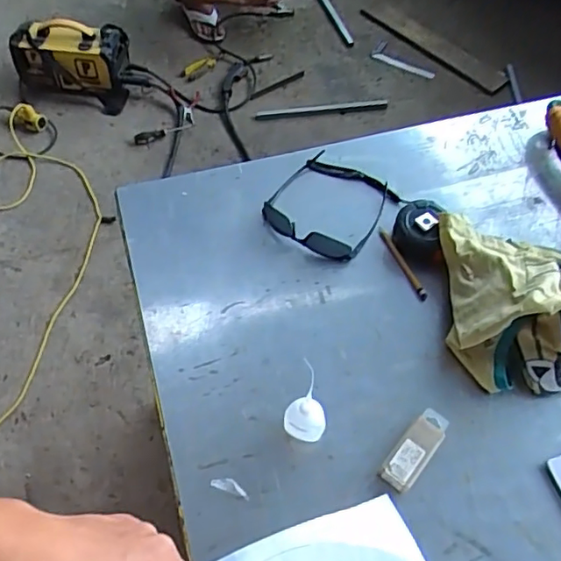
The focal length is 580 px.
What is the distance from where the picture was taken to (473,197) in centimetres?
84.7

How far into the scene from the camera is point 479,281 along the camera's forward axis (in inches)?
28.21

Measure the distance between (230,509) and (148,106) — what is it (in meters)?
1.685

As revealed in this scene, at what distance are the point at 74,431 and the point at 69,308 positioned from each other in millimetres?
337

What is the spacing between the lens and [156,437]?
1.422m

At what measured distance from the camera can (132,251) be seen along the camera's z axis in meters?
0.778

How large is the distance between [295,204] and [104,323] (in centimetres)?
92.1

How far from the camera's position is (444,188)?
2.791 ft

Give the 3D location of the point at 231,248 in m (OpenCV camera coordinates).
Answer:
(-0.066, -0.044, 0.791)

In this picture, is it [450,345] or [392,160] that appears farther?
[392,160]

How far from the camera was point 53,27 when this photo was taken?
6.089 feet

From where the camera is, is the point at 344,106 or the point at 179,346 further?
the point at 344,106

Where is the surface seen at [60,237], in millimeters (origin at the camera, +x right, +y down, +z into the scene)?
(-645, -125, 1701)

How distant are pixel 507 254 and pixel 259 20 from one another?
1.878 metres

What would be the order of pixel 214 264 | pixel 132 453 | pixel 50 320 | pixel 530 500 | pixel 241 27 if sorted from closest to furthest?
pixel 530 500, pixel 214 264, pixel 132 453, pixel 50 320, pixel 241 27

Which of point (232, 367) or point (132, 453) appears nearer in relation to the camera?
point (232, 367)

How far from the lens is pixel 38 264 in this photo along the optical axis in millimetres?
1647

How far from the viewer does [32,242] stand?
1.688 m

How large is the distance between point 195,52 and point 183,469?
1978 mm

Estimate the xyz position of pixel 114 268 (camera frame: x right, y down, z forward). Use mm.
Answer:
(-471, -34, 1643)

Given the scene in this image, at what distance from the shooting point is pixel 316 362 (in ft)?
2.246

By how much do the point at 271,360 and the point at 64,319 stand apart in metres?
1.039

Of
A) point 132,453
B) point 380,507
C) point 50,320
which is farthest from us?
point 50,320
